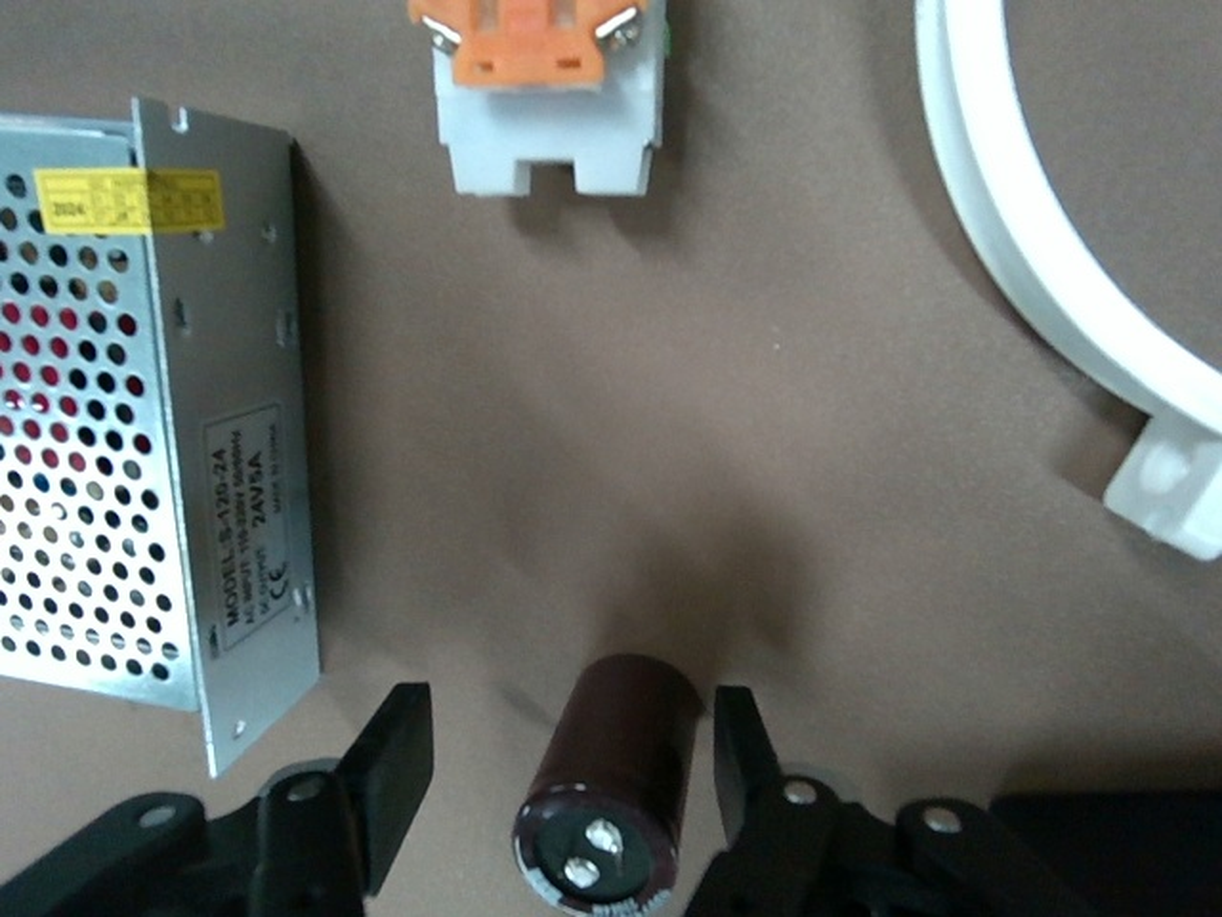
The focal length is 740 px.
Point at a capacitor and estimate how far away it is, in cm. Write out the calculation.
Location: (610, 805)
Opposite edges: (535, 774), (685, 796)
Size in pixels = sqrt((685 - 535)^2 + (796 - 774)^2) = 152 px
Real size ≈ 2.8 cm
Depth = focal length * real size / size in pixels = 740 * 2.8 / 152 = 13.6 cm
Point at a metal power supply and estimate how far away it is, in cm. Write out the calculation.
Location: (155, 402)
Opposite edges: (160, 102), (160, 705)
Size in pixels = 705 - 102 = 603 px
Real size ≈ 11.2 cm
Depth = focal length * real size / size in pixels = 740 * 11.2 / 603 = 13.7 cm
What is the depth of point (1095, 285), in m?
0.107
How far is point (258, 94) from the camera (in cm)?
14.8
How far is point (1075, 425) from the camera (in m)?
0.135
